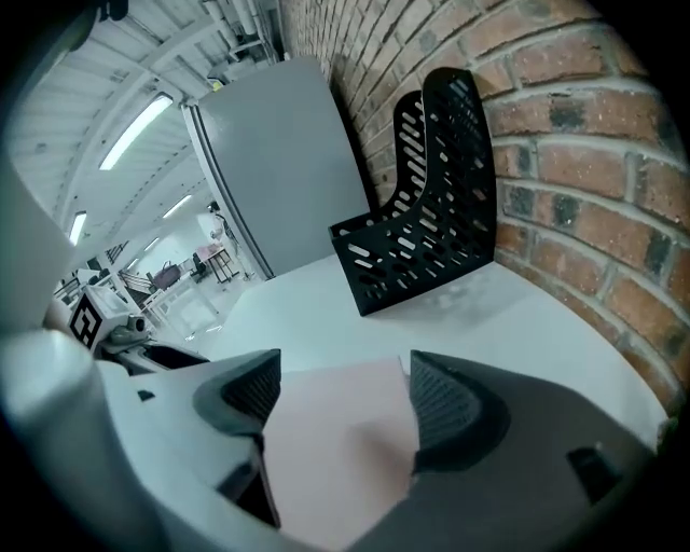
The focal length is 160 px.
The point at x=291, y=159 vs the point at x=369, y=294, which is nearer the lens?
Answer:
The point at x=369, y=294
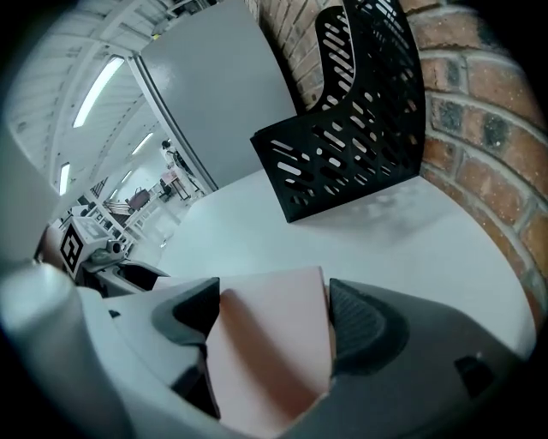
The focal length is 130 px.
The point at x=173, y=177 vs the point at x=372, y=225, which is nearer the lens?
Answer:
The point at x=372, y=225
